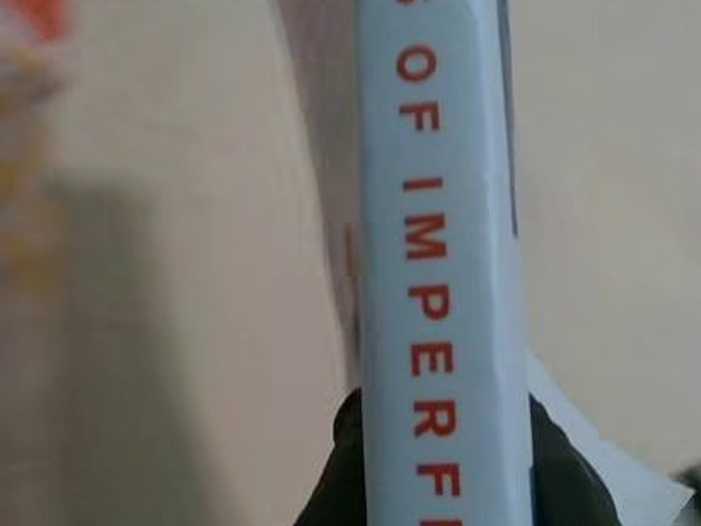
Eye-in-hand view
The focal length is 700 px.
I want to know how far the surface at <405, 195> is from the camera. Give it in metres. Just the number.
0.063
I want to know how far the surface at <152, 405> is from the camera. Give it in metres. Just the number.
0.249
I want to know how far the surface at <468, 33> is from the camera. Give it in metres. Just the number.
0.064
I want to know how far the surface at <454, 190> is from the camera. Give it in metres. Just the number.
0.063
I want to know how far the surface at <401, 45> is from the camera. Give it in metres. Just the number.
0.064
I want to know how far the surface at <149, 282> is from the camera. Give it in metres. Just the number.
0.277
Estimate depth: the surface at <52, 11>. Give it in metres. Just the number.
0.222
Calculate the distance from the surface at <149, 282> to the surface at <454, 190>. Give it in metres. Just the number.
0.232
